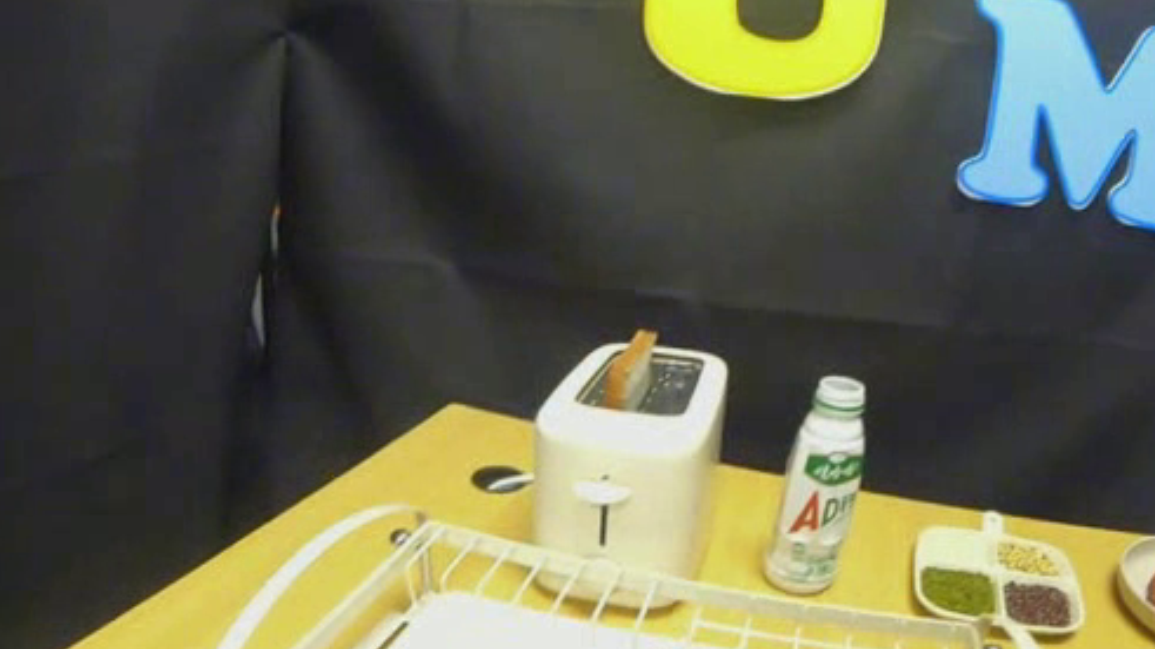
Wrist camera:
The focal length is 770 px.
Query: If this shot were printed on clear film and looked at from the front, would the white toaster appear on the right or left of the bottle at column 817, row 490?
Result: left
Query: If the two vertical halves of the frame changed places, would the part of the small divided dish at column 996, row 584 be found to the left of the centre line?
Result: yes
Query: For an observer opposite the camera and looking at it, does the bottle at column 817, row 490 appear to the right of the white toaster?
Result: no
Query: Hit the small divided dish at column 996, row 584 from its left side, as seen in the image: would it move toward the picture's middle?
Result: no
